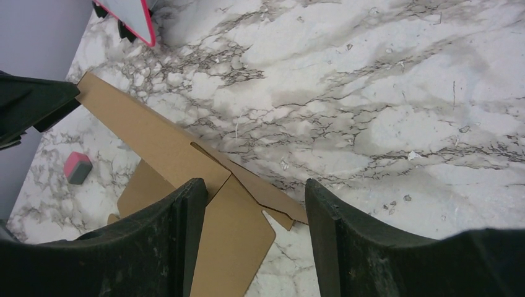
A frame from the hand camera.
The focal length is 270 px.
### How far ahead, along the approach direction, is the box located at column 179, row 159 from the gripper fingers?
The box is 25 mm ahead.

### Where does the pink eraser sit laterally compared with the fingertips?
Roughly 313 mm left.

### If the end effector travels 90 mm straight along where it's pointed, does it stop short of the pink eraser?
Yes

### Looking at the gripper, is the box off to its left or its right?
left

